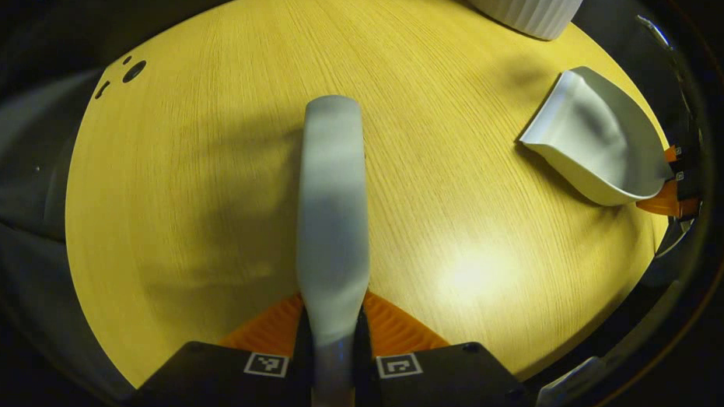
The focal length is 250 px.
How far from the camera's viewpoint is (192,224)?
0.493 feet

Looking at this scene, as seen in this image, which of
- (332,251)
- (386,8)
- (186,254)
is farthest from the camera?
(386,8)

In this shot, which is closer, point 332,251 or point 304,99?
point 332,251

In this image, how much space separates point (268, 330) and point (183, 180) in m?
0.144

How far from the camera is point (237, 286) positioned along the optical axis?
142 millimetres

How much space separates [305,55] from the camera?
0.600ft

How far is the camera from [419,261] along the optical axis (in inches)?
5.84

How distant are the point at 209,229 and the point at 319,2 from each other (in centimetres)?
31.0

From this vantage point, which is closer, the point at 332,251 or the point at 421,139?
the point at 332,251

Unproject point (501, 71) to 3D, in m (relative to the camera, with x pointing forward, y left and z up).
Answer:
(0.183, -0.144, 0.139)

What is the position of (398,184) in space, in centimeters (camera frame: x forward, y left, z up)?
(15.9, -2.4, 1.4)

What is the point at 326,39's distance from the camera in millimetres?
188

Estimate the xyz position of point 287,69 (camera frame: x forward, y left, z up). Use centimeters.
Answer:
(17.9, 6.2, 13.1)

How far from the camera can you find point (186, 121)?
16.8 cm

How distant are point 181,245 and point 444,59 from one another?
28.4 centimetres

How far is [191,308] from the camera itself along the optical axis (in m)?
0.136

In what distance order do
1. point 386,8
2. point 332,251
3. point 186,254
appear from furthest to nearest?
point 386,8
point 186,254
point 332,251

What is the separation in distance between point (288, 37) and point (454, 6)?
224 mm

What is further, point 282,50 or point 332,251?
point 282,50

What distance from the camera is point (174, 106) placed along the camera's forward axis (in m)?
0.172

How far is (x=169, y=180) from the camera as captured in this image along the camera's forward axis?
0.515 ft

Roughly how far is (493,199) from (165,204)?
0.811 feet

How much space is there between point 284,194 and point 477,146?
0.143 meters
